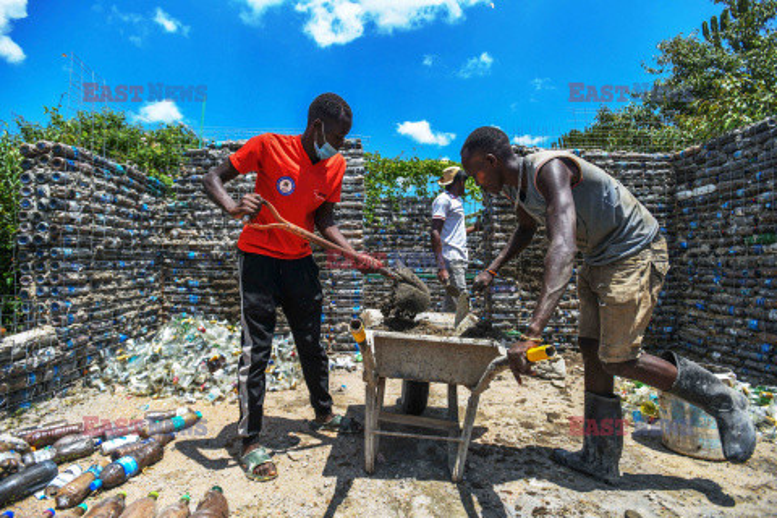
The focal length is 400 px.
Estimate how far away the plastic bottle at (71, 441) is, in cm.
262.9
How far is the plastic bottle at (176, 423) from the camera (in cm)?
295.1
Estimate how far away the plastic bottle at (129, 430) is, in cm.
280.9
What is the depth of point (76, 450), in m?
2.566
